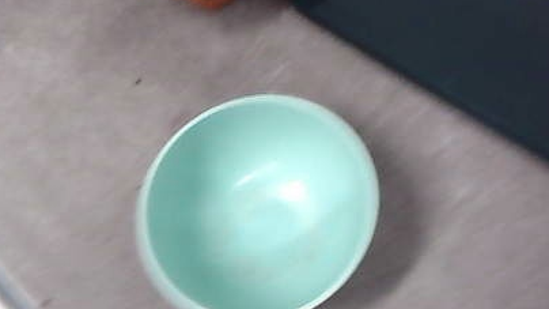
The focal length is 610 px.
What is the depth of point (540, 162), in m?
0.330
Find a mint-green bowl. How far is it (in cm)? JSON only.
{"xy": [258, 202], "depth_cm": 36.5}
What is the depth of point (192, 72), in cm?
41.0
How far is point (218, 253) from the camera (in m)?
0.361
